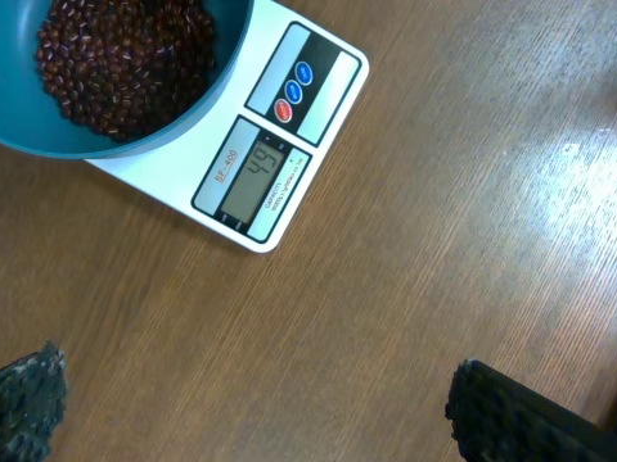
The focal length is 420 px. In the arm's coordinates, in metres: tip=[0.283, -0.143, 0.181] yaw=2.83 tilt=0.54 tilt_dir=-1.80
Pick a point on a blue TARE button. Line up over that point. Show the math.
Blue TARE button: pixel (302, 68)
Where the gripper would land: (276, 304)
Gap right in the picture: about 0.016 m
Gap up in the picture: about 0.158 m
Picture right, in the arm's axes = (cos(yaw), sin(yaw)) = (cos(2.83), sin(2.83)) = (-0.952, 0.307)
Picture up, in the arm's axes = (-sin(yaw), cos(yaw)) = (-0.307, -0.952)
Move = gap right * picture right + gap up * picture up = 0.016 * (-0.952, 0.307) + 0.158 * (-0.307, -0.952) = (-0.064, -0.146) m
Target = tip + move = (0.283, -0.143) + (-0.064, -0.146) = (0.219, -0.289) m
Length of the move = sqrt((-0.064)^2 + (-0.146)^2) = 0.159 m
Lined up before moving (within 0.02 m)? 0.159 >= 0.02, so no
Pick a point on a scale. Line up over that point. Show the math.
Scale: pixel (230, 173)
Where the gripper would land: (276, 304)
Gap right in the picture: about -0.030 m
Gap up in the picture: about 0.086 m
Picture right, in the arm's axes = (cos(yaw), sin(yaw)) = (cos(2.83), sin(2.83)) = (-0.952, 0.307)
Picture up, in the arm's axes = (-sin(yaw), cos(yaw)) = (-0.307, -0.952)
Move = gap right * picture right + gap up * picture up = -0.030 * (-0.952, 0.307) + 0.086 * (-0.307, -0.952) = (0.002, -0.091) m
Target = tip + move = (0.283, -0.143) + (0.002, -0.091) = (0.285, -0.234) m
Length of the move = sqrt(0.002^2 + (-0.091)^2) = 0.091 m
Lined up before moving (within 0.02 m)? 0.091 >= 0.02, so no
